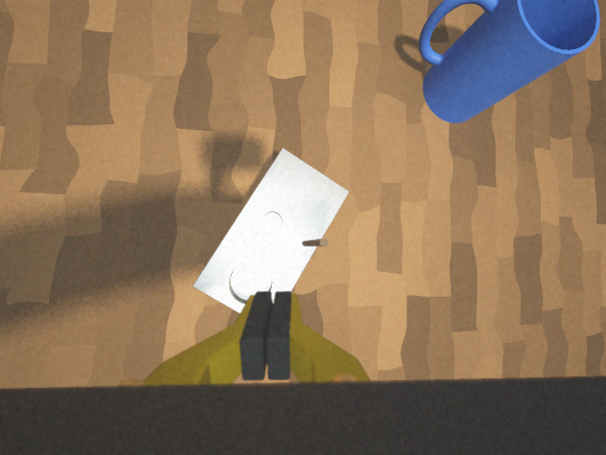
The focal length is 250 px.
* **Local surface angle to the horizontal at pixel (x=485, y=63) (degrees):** 90°
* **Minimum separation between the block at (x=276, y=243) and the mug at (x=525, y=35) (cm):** 15.5 centimeters
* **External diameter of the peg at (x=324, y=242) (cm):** 0.5 centimeters
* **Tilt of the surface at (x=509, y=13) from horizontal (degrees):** 90°
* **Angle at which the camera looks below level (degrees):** 80°
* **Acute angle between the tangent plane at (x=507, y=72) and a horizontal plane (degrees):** 90°
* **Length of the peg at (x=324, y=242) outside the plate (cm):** 5.9 centimeters
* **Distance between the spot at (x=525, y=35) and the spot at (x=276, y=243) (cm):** 23.0 centimeters
